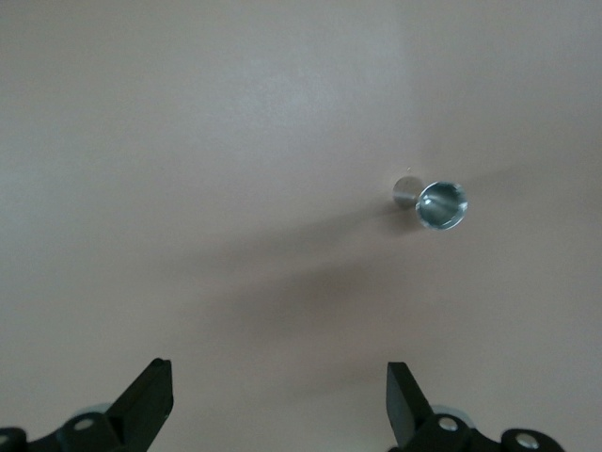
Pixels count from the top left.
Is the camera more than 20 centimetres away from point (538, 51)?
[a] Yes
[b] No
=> a
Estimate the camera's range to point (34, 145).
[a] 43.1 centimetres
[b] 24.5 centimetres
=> a
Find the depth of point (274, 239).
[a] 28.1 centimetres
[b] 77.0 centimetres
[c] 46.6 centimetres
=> c
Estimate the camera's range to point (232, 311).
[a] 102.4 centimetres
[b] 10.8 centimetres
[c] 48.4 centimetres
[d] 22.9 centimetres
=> c
